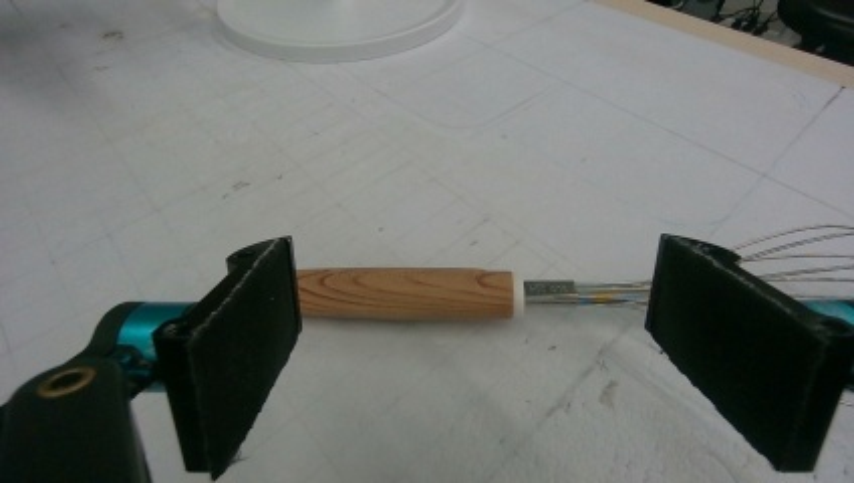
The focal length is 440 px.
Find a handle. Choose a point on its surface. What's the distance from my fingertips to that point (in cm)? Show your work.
Where the fingertips would meet: pixel (461, 266), depth ≈ 11.2 cm
Handle: pixel (389, 294), depth ≈ 16.1 cm
Forward = object depth − fingertip depth = 16.1 − 11.2 = 4.9 cm
Right of the fingertips ≈ -2.2 cm
Down from the fingertips ≈ 1.3 cm
Distance = √(forward² + right² + down²) = √(4.9² + (-2.2)² + 1.3²) = 5.5 cm
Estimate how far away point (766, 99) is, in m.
0.272
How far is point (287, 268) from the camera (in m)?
0.092
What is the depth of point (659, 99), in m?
0.273
